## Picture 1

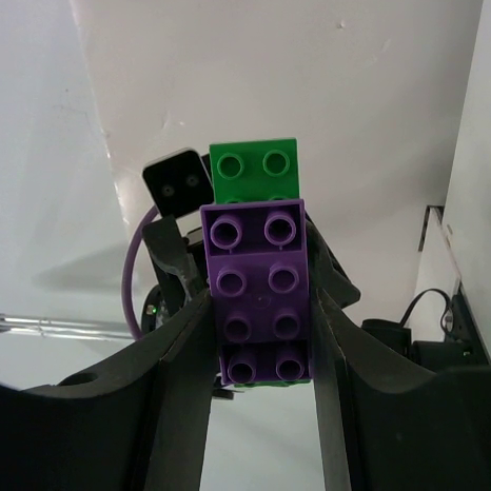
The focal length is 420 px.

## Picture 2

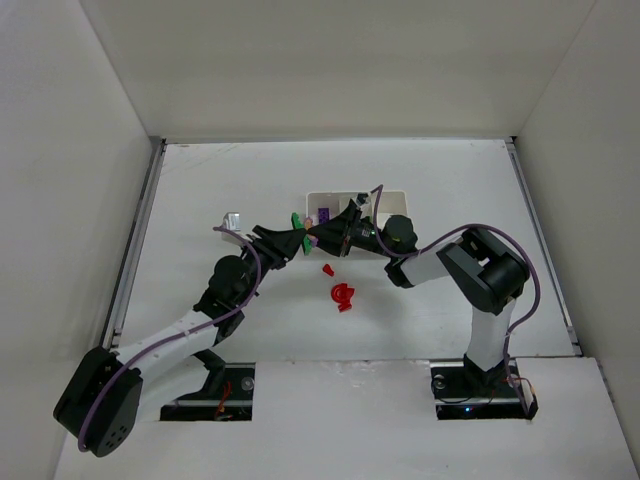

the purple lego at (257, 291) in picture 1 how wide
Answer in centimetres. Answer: Approximately 3.2 cm
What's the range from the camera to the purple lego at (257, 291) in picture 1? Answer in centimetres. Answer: Approximately 13.7 cm
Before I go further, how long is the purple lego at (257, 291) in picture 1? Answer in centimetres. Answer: Approximately 6.1 cm
